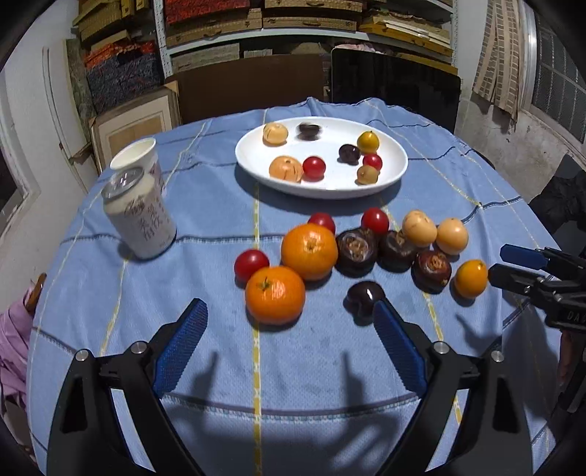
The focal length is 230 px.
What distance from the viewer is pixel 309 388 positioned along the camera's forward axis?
0.137m

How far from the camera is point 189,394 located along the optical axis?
0.130m

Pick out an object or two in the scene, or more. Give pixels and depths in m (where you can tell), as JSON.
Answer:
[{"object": "orange", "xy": [275, 295], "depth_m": 0.152}, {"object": "dark plum", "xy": [364, 298], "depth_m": 0.161}, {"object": "blue tablecloth", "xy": [205, 366], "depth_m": 0.147}, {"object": "can", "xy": [137, 212], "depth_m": 0.176}, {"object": "paper cup", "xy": [136, 154]}, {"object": "white plate", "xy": [394, 172]}]

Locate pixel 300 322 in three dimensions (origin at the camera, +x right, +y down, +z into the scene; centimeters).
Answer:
(0.9, 6.5, 17.3)

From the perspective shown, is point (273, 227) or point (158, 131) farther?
point (158, 131)

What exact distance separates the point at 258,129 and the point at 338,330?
0.339 metres

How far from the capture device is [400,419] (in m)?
0.111

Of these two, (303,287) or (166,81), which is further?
(166,81)

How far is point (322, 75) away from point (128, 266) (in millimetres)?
1307

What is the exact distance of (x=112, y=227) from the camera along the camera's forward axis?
0.796 feet

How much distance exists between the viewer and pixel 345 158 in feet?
1.009

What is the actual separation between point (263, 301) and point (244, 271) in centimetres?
3.9

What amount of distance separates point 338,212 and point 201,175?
0.216 metres

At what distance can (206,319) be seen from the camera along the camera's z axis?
11.1 cm

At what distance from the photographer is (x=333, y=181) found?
0.932 feet

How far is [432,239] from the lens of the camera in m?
0.198

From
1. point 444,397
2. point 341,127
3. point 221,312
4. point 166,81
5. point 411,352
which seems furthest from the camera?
point 166,81

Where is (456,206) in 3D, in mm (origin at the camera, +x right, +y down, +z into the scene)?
(244, -51, 262)
